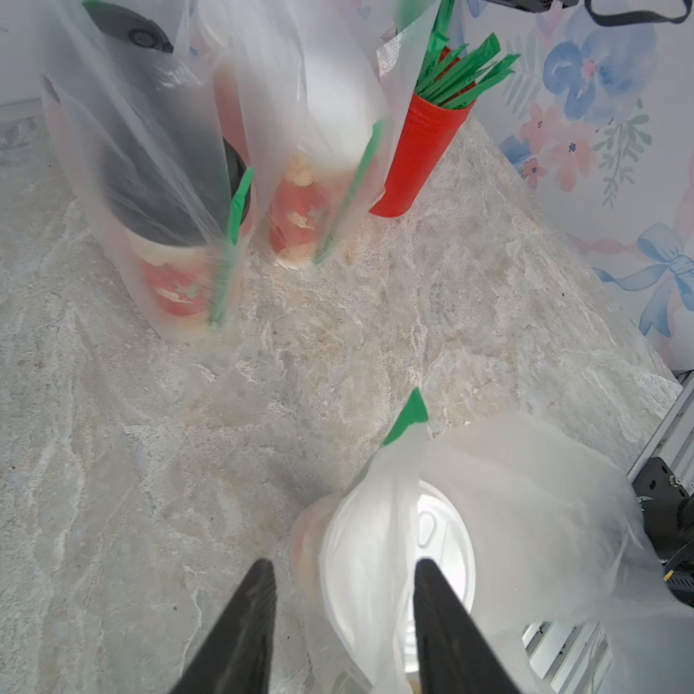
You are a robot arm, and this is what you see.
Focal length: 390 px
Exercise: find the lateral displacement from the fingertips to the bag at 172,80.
left 7.2 cm
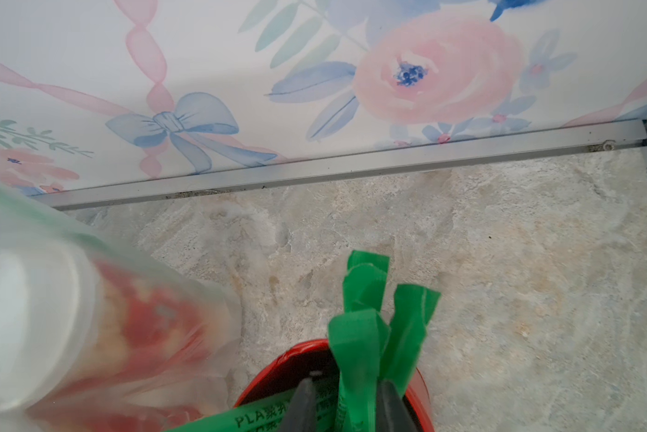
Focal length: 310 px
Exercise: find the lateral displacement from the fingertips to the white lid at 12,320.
left 17.3 cm
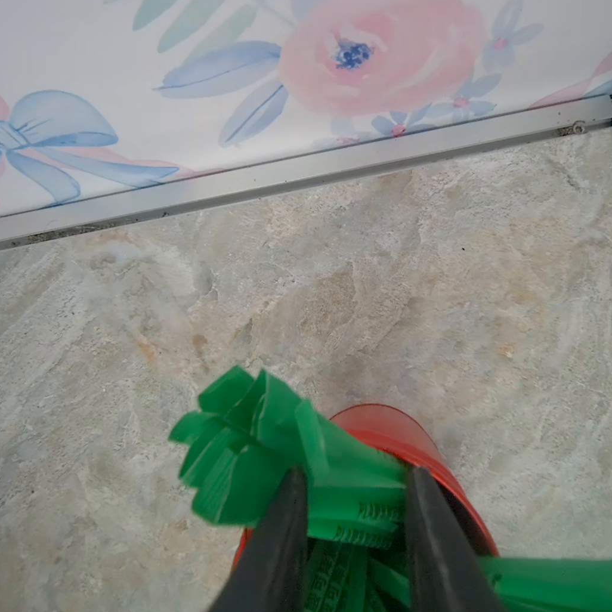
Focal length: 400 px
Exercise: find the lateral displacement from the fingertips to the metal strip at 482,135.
right 10.1 cm
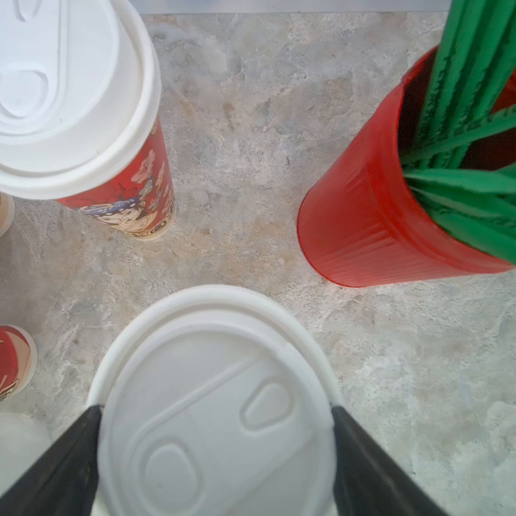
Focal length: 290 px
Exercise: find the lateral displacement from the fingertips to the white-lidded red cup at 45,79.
left 6.4 cm
